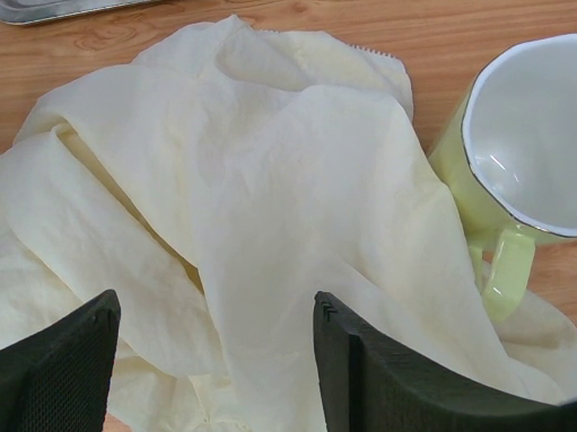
Input: Would turning the camera to the right make the pale green mug @ [559, 152] drift toward the edge of the frame?
Output: no
Input: Is a small leftward camera yaw a good way to centre the pale green mug @ [559, 152]?
Output: no
